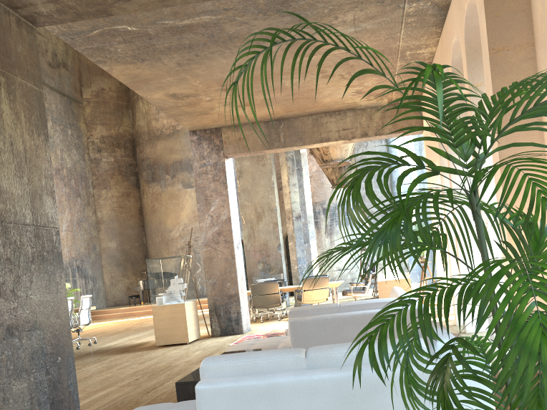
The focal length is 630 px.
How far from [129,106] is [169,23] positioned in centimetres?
2211

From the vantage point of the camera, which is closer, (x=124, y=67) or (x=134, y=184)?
(x=124, y=67)

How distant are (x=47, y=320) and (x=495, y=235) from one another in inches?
170

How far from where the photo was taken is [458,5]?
674 cm

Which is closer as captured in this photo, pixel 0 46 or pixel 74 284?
pixel 0 46

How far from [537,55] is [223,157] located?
726cm

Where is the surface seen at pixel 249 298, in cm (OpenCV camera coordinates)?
(-55, 214, 1440)

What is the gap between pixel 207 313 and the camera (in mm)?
19597

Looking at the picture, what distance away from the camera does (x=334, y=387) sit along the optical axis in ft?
9.05

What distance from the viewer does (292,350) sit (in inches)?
117

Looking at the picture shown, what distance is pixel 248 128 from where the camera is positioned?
11849 millimetres

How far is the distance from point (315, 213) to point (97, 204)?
9098 millimetres

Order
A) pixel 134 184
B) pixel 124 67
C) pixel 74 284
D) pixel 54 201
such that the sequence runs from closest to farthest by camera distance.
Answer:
pixel 54 201, pixel 124 67, pixel 74 284, pixel 134 184

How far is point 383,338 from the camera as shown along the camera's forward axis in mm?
1653

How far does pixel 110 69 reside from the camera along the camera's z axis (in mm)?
8301

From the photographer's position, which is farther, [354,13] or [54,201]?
[354,13]

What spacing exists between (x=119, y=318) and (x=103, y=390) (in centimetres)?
1677

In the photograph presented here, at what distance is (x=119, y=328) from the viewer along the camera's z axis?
1723 centimetres

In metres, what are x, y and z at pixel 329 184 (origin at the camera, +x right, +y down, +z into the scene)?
(2.22, -0.80, 25.03)

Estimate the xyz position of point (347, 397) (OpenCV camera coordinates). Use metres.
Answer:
(0.33, 0.87, 2.74)

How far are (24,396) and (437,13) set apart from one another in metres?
5.95

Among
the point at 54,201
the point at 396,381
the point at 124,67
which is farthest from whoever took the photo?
the point at 124,67

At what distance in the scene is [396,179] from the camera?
82.2 feet
